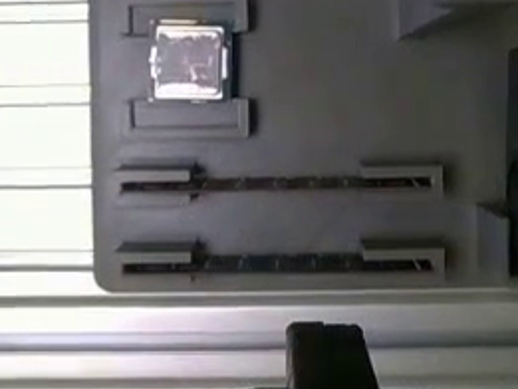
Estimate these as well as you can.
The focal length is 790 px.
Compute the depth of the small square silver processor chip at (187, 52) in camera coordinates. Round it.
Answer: That's 0.35 metres.
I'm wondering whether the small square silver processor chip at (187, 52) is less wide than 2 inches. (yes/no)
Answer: Yes
